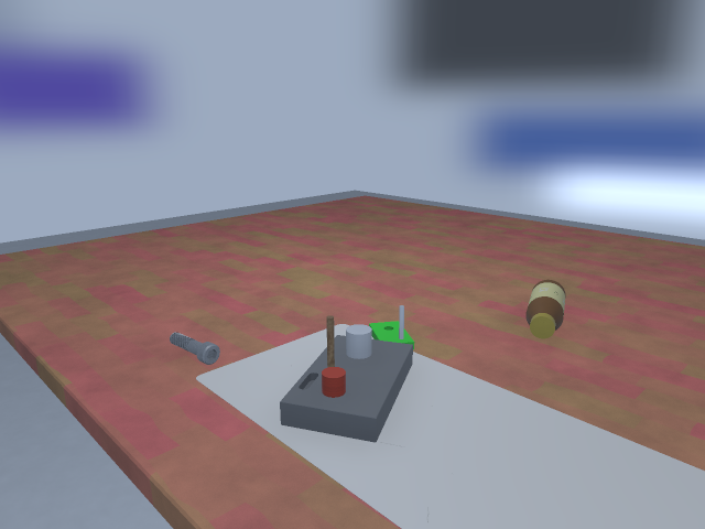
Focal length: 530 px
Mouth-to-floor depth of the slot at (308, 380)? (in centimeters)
0.9

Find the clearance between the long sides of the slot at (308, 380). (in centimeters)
1.1

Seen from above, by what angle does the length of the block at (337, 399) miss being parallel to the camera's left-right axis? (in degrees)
72

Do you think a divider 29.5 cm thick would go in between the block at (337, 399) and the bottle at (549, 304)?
no

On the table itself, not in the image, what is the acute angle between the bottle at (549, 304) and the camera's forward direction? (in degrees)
23

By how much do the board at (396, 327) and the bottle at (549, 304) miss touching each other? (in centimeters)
14.9

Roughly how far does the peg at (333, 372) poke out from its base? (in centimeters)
2.0

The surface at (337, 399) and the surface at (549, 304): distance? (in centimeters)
33.6

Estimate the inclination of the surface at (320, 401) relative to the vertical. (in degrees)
89

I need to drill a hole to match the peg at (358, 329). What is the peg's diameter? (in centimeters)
2.8

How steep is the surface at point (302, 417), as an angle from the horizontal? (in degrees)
90

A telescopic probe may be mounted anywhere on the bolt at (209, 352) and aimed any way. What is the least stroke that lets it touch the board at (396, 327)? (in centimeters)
19.3

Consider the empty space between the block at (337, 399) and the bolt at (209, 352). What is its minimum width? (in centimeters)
12.6

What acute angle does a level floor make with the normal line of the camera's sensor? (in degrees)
16

